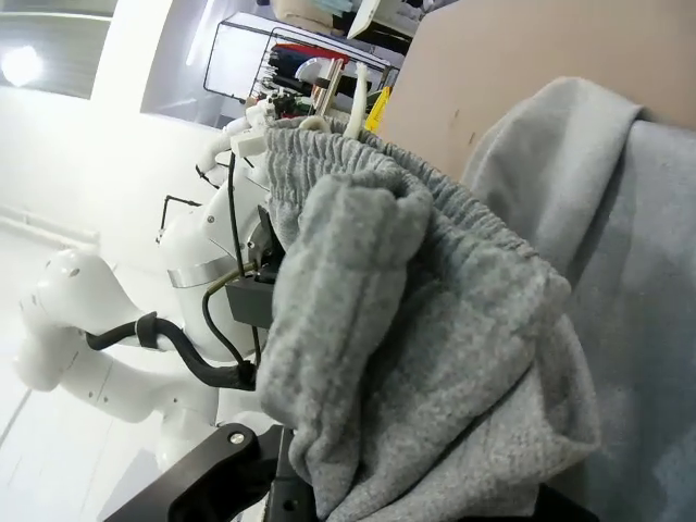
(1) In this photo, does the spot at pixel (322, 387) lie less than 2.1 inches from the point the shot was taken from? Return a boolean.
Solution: false
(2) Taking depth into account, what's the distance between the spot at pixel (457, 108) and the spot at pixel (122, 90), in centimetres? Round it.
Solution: 422 centimetres
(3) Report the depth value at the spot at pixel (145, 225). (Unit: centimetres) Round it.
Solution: 402 centimetres
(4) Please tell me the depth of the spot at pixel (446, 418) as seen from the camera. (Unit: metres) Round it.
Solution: 0.07 metres
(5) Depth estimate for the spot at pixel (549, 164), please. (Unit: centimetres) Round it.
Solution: 22 centimetres
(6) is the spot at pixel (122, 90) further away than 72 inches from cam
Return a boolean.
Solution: true
